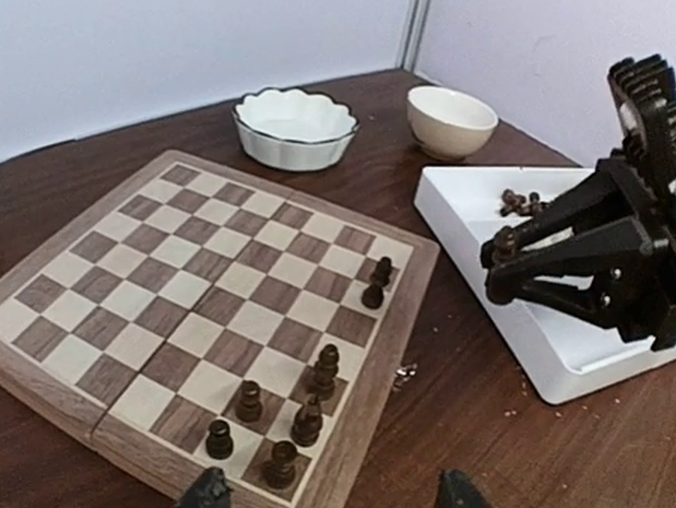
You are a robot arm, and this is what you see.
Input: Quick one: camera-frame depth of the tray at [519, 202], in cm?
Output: Roughly 54.1 cm.
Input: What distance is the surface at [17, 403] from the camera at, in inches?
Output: The surface at [17, 403] sits about 11.0 in away.
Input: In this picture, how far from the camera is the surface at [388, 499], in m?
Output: 0.283 m from the camera.
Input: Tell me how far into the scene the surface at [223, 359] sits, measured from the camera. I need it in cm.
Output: It's roughly 31.2 cm from the lens.
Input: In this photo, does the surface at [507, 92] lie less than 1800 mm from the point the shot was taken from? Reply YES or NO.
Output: YES.
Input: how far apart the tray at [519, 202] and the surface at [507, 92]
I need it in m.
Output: Around 0.355 m, point to point.
